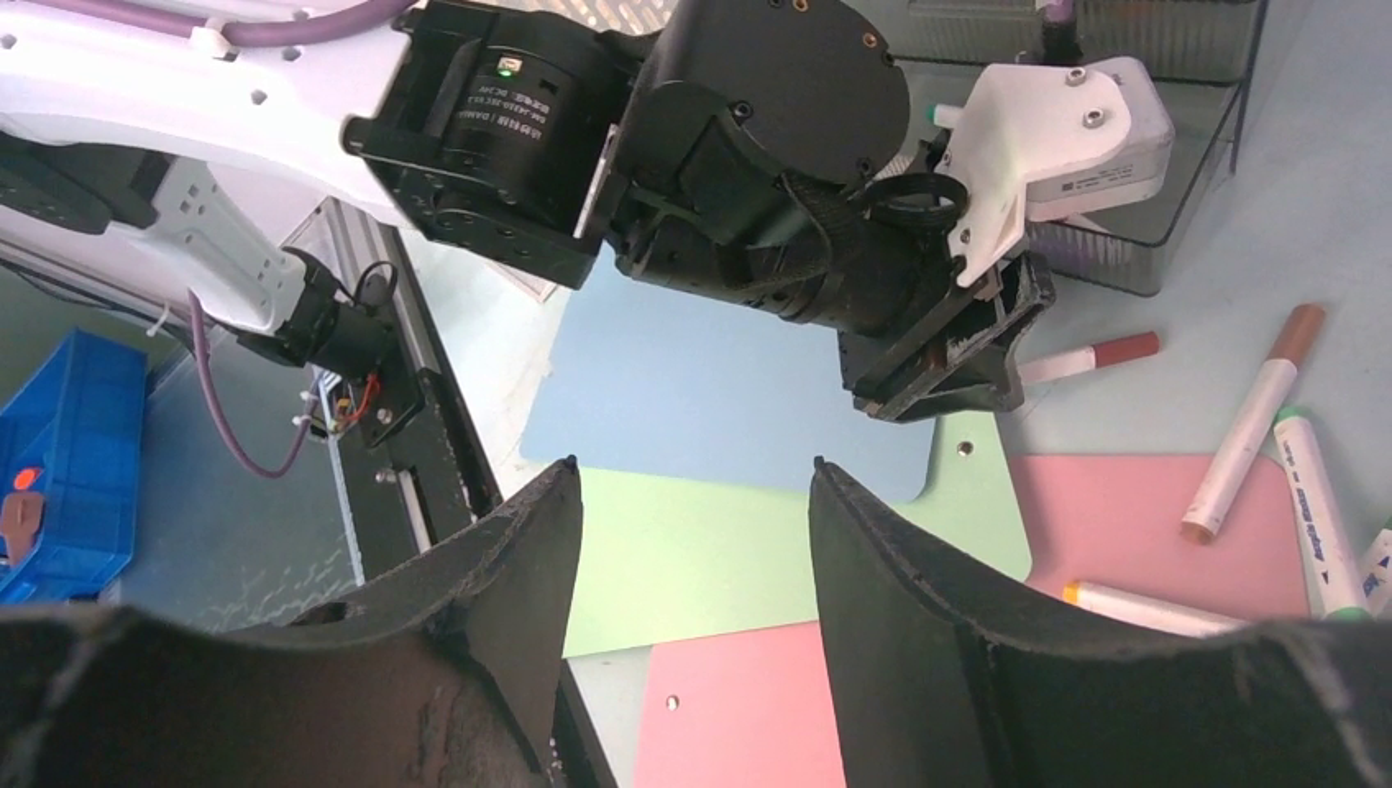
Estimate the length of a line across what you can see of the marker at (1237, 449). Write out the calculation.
Physical size ≈ 12.2 cm
Edges: (1192, 541), (1311, 304)
Size in the image = √((1311 - 1192)² + (541 - 304)²) = 265 px
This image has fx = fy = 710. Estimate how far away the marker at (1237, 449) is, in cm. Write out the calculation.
Depth = focal length × physical size / size in the image = 710 × 12.2 / 265 = 32.7 cm
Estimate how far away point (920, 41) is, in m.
0.402
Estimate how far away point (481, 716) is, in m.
0.080
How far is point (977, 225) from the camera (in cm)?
23.8
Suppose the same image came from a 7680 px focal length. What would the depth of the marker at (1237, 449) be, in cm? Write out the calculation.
Depth = focal length × physical size / size in the image = 7680 × 12.2 / 265 = 353.6 cm
